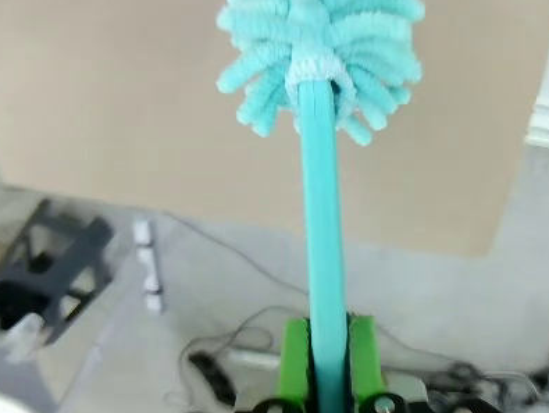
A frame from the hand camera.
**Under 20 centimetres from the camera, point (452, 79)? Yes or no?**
no

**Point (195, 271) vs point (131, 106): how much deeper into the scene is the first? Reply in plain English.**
About 135.2 centimetres.

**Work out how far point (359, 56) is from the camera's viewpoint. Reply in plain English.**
Depth: 13.9 centimetres.

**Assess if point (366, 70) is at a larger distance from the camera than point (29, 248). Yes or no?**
no

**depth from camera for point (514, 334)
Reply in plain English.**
It's roughly 167.3 centimetres from the lens.

